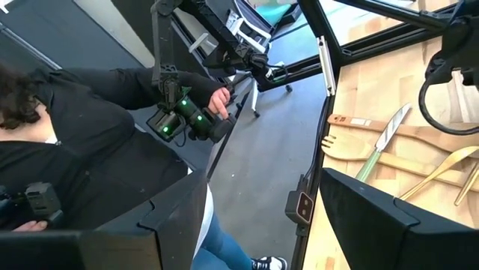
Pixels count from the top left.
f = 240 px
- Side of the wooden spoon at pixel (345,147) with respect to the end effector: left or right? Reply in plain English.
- Right.
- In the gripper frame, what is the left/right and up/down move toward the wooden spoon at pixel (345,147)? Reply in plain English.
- Go 19.6 cm right and 14.0 cm down.
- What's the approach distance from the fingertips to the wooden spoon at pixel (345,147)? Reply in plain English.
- 35.5 cm or so.
